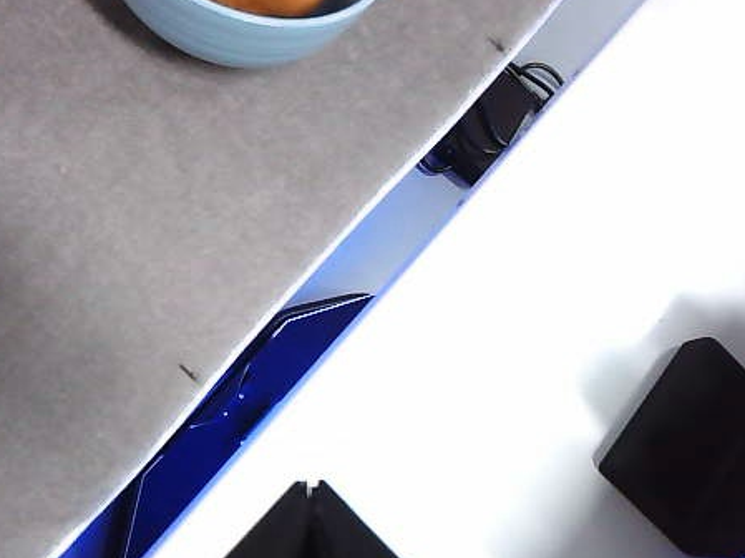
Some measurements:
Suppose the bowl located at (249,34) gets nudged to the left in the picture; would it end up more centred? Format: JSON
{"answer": "no"}

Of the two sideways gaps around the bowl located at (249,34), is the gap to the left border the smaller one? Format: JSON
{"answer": "yes"}

